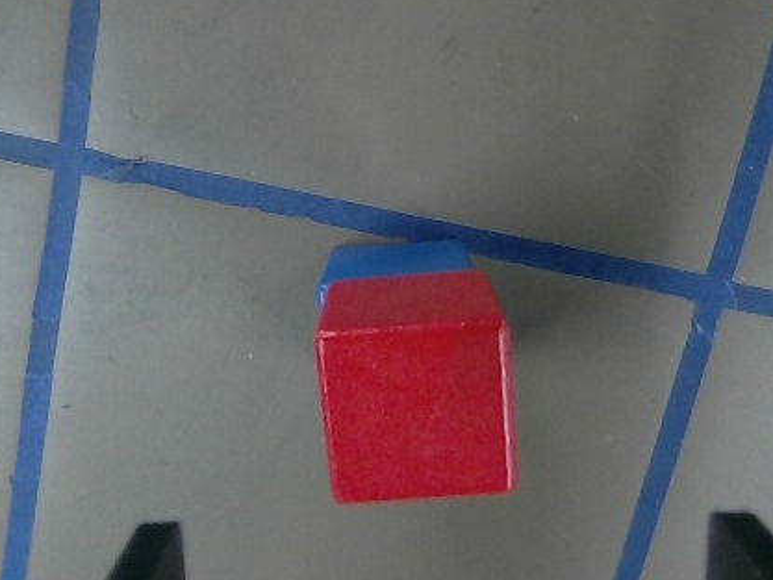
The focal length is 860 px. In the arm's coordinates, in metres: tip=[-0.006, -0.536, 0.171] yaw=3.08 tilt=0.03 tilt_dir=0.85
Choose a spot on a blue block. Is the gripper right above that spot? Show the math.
Blue block: at (354, 262)
Spot straight below the gripper: (427, 416)
Error right in the picture ≈ -0.022 m
Error up in the picture ≈ 0.029 m
Picture right, in the arm's axes = (cos(yaw), sin(yaw)) = (cos(3.08), sin(3.08)) = (-0.998, 0.062)
Picture up, in the arm's axes = (-sin(yaw), cos(yaw)) = (-0.062, -0.998)
Move = error right × picture right + error up × picture up = -0.022 × (-0.998, 0.062) + 0.029 × (-0.062, -0.998) = (0.020, -0.030) m
Goal = tip + move = (-0.006, -0.536) + (0.020, -0.030) = (0.014, -0.566) m
Length of the move = √(0.020² + (-0.030)²) = 0.036 m
Lined up (within 0.02 m)? 0.036 ≥ 0.02, so no
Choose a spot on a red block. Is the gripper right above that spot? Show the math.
Red block: at (412, 347)
Spot straight below the gripper: (427, 416)
Error right in the picture ≈ -0.004 m
Error up in the picture ≈ 0.019 m
Picture right, in the arm's axes = (cos(yaw), sin(yaw)) = (cos(3.08), sin(3.08)) = (-0.998, 0.062)
Picture up, in the arm's axes = (-sin(yaw), cos(yaw)) = (-0.062, -0.998)
Move = error right × picture right + error up × picture up = -0.004 × (-0.998, 0.062) + 0.019 × (-0.062, -0.998) = (0.003, -0.019) m
Goal = tip + move = (-0.006, -0.536) + (0.003, -0.019) = (-0.003, -0.555) m
Length of the move = √(0.003² + (-0.019)²) = 0.019 m
Lined up (within 0.02 m)? 0.019 < 0.02, so yes
